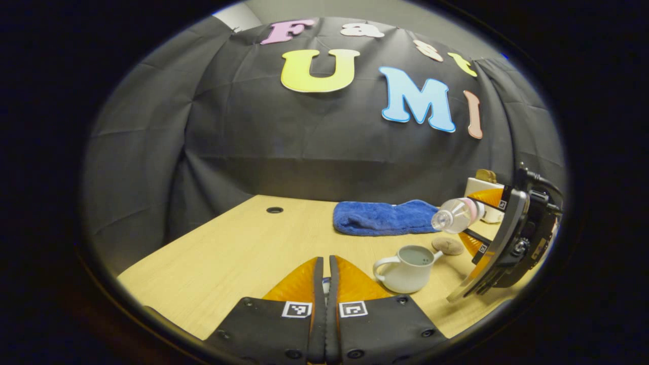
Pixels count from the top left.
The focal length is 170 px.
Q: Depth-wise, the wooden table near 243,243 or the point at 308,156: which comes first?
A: The wooden table near 243,243.
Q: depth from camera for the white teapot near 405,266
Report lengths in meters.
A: 0.183 m.
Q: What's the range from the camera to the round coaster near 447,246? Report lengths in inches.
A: 11.7 in.
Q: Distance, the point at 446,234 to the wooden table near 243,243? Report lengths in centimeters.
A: 54.6 cm.
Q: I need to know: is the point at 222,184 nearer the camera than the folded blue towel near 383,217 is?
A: No.
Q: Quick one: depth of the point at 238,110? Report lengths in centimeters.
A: 53.7 cm.
